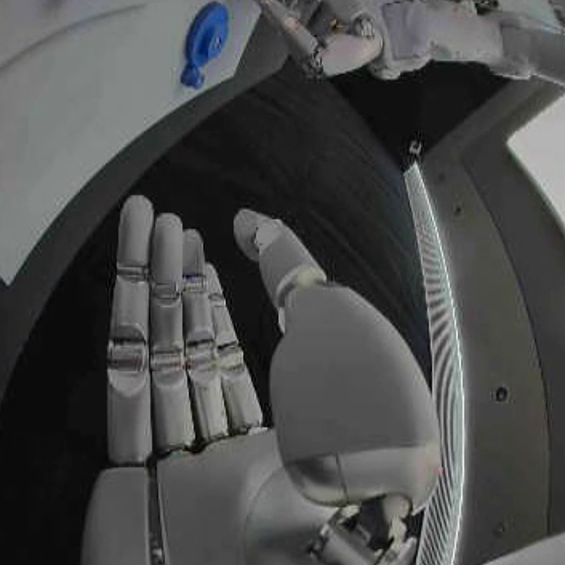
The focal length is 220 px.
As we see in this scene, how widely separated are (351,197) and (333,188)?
6.81 inches

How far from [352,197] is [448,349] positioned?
1.143 m

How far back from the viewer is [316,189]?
114.3 centimetres

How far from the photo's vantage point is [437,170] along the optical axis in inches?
80.89

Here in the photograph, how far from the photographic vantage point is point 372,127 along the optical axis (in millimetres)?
2403

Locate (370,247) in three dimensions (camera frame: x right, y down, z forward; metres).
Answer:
(0.552, -0.182, 1.292)

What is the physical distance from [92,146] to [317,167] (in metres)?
1.272

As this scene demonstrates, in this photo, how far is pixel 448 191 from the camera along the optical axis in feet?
5.966

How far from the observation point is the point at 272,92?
51.20 inches

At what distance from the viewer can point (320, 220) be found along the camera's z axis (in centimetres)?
107.2

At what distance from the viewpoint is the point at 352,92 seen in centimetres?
218.0

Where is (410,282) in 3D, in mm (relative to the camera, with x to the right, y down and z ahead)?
(1009, -16, 1538)

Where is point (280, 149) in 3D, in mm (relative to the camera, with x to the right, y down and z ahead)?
(-2, -577, 1094)

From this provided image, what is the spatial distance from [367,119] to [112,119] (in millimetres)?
2964

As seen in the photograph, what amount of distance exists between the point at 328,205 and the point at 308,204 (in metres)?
0.170

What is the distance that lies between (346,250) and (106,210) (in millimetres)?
1067

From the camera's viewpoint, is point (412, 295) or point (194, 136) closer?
point (194, 136)

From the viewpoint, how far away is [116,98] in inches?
4.50

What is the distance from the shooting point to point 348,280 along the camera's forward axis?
1031 millimetres

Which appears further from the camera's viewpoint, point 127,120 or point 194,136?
point 194,136

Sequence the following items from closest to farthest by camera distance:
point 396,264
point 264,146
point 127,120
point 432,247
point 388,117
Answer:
point 127,120
point 264,146
point 396,264
point 432,247
point 388,117

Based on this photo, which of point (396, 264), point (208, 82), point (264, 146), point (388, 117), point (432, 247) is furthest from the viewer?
point (388, 117)

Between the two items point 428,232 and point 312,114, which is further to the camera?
point 428,232
